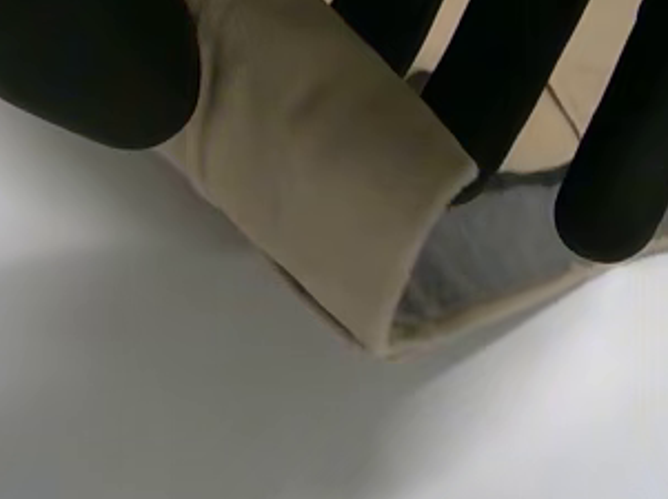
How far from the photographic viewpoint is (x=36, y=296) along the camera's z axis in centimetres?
20.6

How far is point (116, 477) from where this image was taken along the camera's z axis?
194 mm

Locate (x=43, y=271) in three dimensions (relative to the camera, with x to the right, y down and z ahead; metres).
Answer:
(-0.069, 0.005, 0.209)

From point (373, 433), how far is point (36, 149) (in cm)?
11.5

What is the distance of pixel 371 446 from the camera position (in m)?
0.23

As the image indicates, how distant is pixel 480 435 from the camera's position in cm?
25.0

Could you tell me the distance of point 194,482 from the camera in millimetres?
202

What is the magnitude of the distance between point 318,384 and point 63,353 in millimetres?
67

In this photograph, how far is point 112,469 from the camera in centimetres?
19.5

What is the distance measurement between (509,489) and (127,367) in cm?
11.2

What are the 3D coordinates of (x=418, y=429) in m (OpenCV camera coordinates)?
(0.023, 0.049, 0.240)

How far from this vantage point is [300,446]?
0.723ft

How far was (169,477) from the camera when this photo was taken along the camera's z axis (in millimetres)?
200

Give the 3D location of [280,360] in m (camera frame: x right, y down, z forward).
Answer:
(-0.014, 0.029, 0.230)

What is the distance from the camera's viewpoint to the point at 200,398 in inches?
8.38
